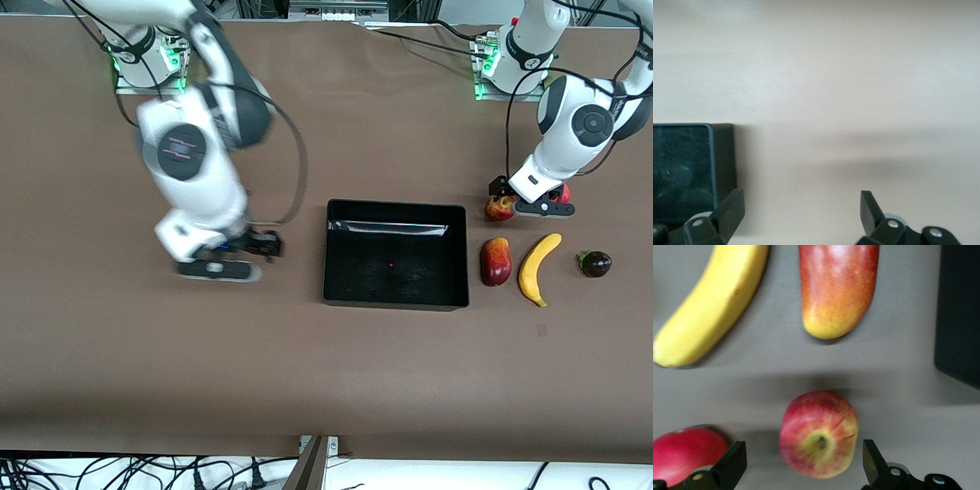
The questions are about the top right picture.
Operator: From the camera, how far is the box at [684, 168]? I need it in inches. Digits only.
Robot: 16.6
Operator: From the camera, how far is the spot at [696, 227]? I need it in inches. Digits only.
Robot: 4.0
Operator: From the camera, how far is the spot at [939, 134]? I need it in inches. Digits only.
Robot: 16.3
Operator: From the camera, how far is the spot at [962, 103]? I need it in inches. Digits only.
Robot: 16.0
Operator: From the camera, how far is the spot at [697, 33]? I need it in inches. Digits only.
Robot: 16.2
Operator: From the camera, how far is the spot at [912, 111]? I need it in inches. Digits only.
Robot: 16.2
